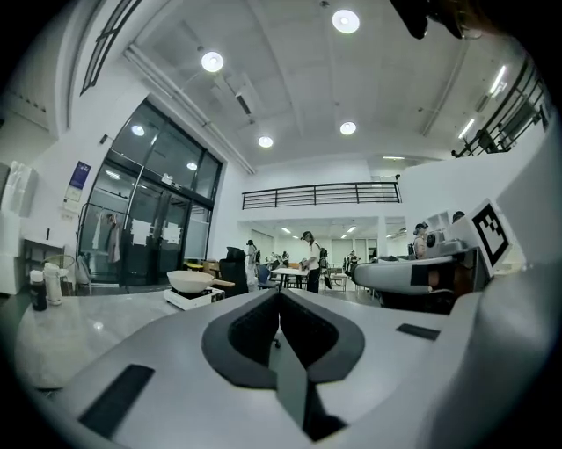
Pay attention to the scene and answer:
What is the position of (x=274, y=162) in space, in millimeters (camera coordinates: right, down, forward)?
(-261, -2712, 5432)

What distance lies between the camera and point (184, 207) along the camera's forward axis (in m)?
3.28

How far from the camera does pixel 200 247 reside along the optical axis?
3867 mm

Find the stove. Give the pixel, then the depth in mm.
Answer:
(197, 296), 699 mm

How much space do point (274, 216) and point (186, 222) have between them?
9.561 ft

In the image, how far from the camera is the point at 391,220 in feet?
12.58

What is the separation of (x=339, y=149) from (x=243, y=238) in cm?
543.0

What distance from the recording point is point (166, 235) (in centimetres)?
275.1

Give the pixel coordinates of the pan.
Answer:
(191, 280)

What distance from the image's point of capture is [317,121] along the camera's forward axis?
4.10 m

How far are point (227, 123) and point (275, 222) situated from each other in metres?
4.32

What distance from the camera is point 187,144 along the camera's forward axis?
3255mm

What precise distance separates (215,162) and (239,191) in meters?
1.51

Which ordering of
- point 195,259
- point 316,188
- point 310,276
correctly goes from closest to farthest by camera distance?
point 310,276 < point 195,259 < point 316,188

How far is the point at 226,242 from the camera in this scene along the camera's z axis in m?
4.57

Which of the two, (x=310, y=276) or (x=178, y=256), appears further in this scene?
(x=178, y=256)

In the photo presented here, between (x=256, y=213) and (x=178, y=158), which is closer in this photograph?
(x=178, y=158)

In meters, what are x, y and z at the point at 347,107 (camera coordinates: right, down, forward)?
(2.273, -3.949, 3.345)

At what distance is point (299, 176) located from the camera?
5041 millimetres
